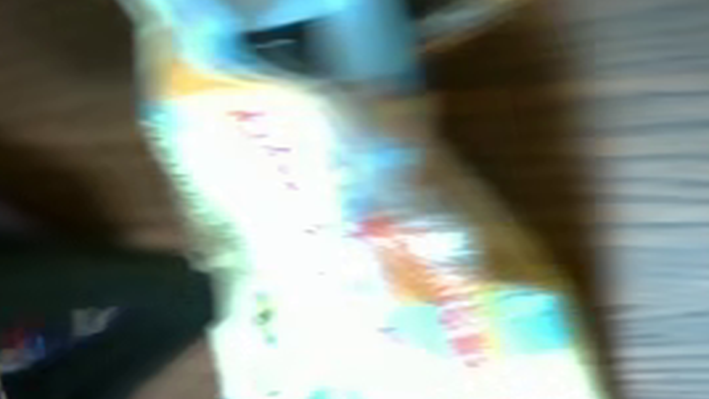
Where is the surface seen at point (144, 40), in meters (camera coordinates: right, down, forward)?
(-0.065, -0.050, 0.271)

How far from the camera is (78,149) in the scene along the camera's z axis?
1.017 feet

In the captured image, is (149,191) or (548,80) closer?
(548,80)

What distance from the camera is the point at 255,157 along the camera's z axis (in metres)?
0.222

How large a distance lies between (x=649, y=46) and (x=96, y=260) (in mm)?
146

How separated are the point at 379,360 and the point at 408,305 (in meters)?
0.027

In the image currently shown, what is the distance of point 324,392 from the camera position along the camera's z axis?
27.4 cm

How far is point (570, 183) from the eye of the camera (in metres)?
0.233

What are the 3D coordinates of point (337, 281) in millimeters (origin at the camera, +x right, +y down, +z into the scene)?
(-4, 22, 240)

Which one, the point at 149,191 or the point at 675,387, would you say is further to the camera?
the point at 149,191

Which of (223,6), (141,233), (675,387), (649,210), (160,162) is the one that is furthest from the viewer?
(141,233)

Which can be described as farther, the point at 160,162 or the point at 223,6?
the point at 160,162

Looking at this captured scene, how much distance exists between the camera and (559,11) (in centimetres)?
20.7

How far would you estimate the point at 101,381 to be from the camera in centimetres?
22.8

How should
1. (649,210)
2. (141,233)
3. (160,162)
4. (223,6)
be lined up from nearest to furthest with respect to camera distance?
(223,6), (649,210), (160,162), (141,233)

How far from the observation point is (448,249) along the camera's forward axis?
0.713ft

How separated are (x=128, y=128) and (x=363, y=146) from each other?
118mm

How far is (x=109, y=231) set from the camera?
327 mm

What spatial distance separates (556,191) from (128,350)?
12.1 centimetres

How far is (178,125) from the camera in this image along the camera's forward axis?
0.226 m

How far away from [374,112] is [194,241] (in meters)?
0.128

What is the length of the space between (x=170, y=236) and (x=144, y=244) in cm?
1.5

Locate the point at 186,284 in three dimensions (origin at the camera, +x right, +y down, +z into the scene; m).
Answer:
(-0.044, 0.022, 0.235)
